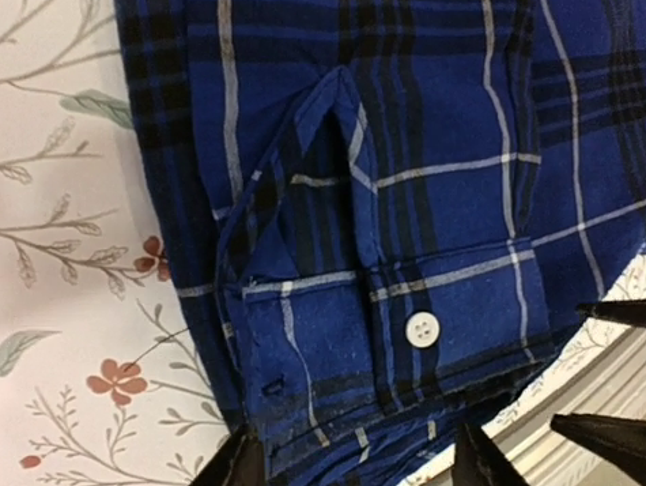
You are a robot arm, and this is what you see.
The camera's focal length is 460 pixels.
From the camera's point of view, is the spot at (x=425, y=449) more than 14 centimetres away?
Yes
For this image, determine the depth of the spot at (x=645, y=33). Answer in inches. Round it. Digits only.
8
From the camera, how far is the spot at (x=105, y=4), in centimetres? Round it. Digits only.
11
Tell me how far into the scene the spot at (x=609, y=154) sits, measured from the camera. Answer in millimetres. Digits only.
199
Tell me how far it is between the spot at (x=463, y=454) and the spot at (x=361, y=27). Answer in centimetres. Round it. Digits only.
12
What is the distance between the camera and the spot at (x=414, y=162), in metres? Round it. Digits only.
0.16
